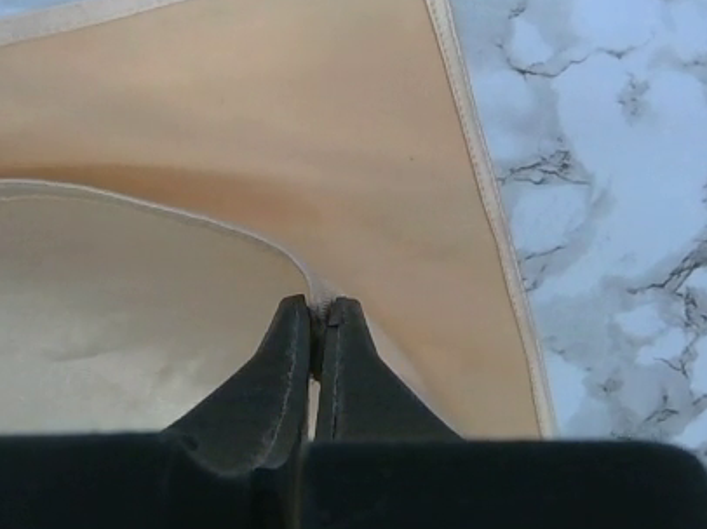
From the camera, how far is the spot at (74,267)? Roughly is fine.

about 213 millimeters

Please report the distance between the lens and the spot at (491,361). Roughly is fine.

about 271 millimeters

What's the camera's distance to the spot at (540,355)? Roughly is fine.

about 280 millimeters

Find how much deeper the spot at (474,308) is than the spot at (312,129) in this image. Roughly is fine.

about 35 millimeters

What's the camera's distance to the spot at (216,61)? Roughly is fine.

about 214 millimeters

